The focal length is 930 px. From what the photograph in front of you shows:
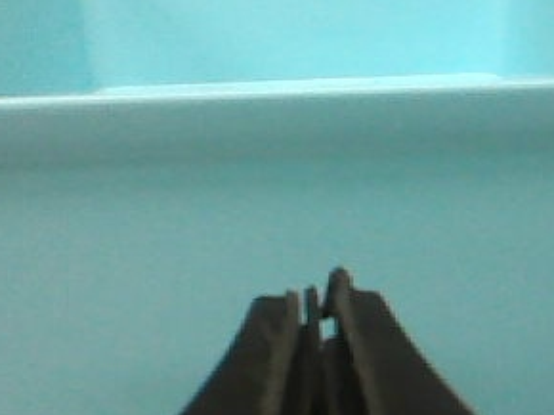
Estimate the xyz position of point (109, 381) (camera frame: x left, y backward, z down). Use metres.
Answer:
(0.038, -0.219, 0.039)

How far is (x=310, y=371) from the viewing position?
0.116 meters

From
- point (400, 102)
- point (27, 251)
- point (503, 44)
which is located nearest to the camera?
point (400, 102)

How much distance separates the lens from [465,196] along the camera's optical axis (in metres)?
0.191

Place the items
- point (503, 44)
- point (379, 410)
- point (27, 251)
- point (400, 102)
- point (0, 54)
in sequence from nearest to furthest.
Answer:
point (379, 410)
point (400, 102)
point (27, 251)
point (0, 54)
point (503, 44)

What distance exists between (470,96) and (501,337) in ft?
0.195

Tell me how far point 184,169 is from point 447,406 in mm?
109

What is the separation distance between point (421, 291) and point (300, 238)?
0.029 meters

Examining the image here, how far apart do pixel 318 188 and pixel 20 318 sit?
0.073 metres

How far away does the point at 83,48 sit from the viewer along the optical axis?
485 mm

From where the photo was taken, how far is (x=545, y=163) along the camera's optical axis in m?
0.186

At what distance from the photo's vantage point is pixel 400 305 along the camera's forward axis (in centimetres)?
20.5

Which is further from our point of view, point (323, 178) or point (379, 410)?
point (323, 178)

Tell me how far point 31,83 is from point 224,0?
12.4 centimetres

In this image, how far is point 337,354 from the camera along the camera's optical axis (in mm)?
112

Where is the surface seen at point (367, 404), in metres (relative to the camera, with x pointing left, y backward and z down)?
(-0.009, -0.091, 0.019)

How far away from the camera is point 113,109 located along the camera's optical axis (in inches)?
7.22

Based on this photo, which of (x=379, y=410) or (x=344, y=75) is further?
(x=344, y=75)

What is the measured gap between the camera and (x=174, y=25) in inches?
19.26

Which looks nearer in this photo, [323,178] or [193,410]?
[193,410]

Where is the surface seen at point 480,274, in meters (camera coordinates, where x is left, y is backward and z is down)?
(-0.043, -0.200, 0.014)

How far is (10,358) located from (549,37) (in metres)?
0.273

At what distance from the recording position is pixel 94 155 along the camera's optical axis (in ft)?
0.620
